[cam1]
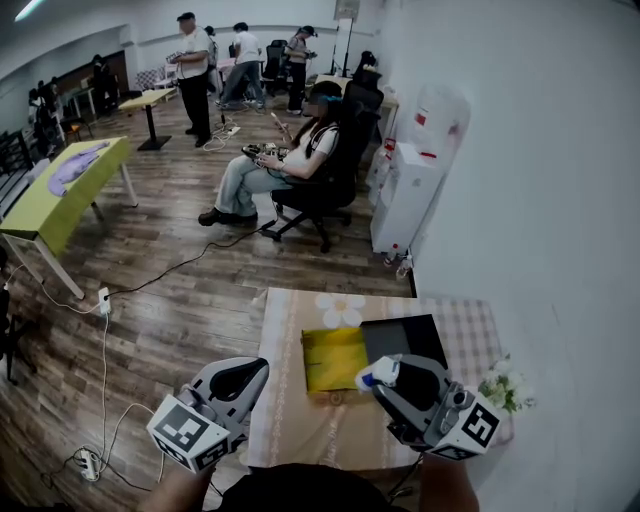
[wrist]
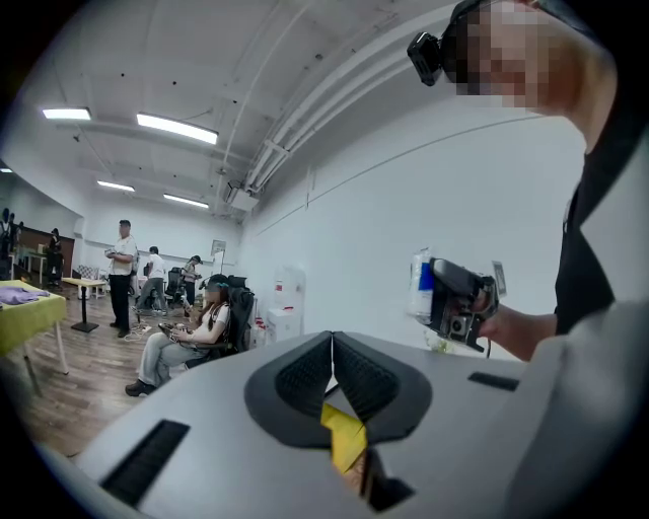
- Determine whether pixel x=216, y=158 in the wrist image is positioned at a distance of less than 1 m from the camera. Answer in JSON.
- {"result": false}
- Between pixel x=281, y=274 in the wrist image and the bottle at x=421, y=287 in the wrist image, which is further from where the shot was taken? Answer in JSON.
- {"result": "pixel x=281, y=274 in the wrist image"}
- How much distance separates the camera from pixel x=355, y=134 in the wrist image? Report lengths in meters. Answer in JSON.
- {"result_m": 1.43}
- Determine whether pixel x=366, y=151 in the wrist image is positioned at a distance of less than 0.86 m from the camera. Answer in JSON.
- {"result": false}
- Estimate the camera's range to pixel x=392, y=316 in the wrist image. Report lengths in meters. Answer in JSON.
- {"result_m": 0.92}
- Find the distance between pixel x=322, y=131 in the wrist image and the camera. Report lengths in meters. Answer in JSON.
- {"result_m": 1.95}
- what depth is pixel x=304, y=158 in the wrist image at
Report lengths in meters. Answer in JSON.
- {"result_m": 2.21}
